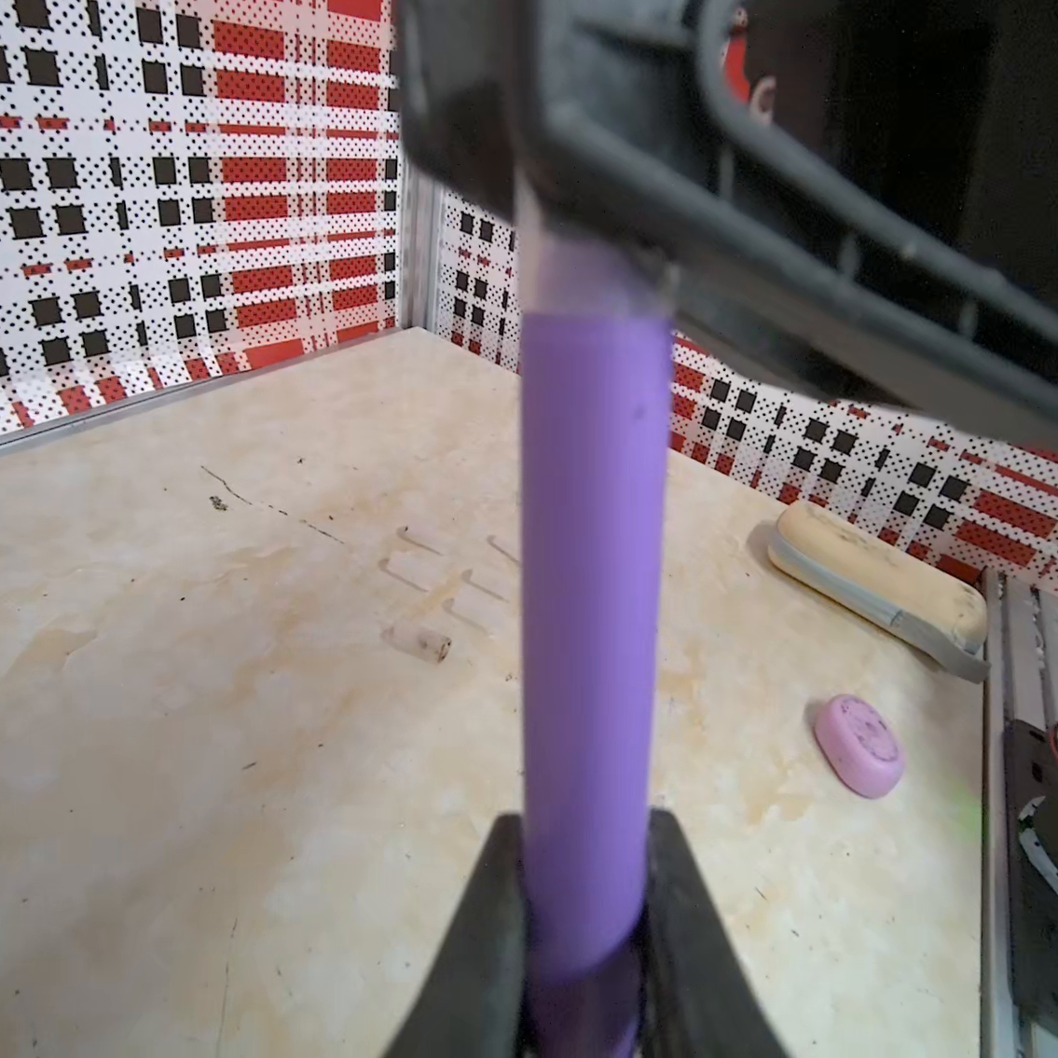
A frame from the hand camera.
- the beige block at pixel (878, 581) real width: 6.4 cm.
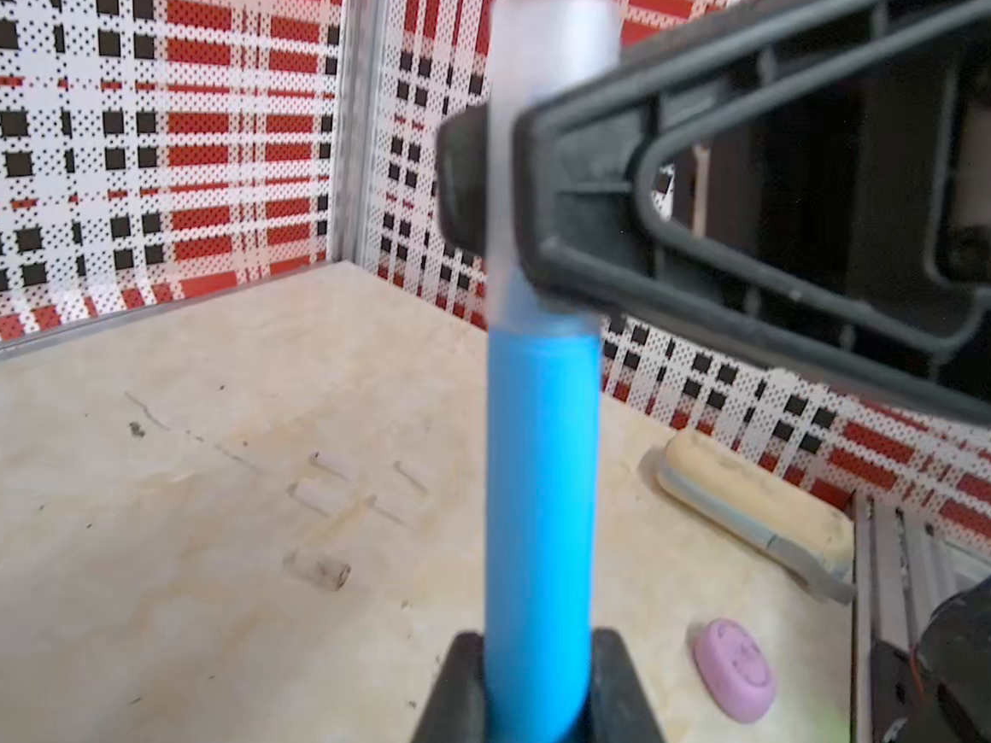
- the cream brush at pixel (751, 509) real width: 6.5 cm.
